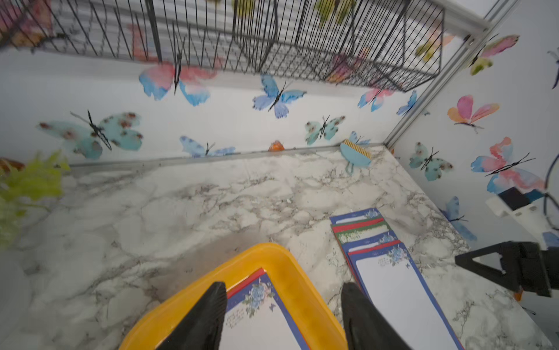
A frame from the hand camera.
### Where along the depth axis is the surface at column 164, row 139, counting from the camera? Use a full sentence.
The surface at column 164, row 139 lies at roughly 40.4cm from the camera.

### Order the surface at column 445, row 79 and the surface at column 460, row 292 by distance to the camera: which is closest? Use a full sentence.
Between the surface at column 445, row 79 and the surface at column 460, row 292, the one closer to the camera is the surface at column 460, row 292.

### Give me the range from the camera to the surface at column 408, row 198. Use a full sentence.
The photo places the surface at column 408, row 198 at a depth of 64.3cm.

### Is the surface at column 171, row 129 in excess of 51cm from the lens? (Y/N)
N

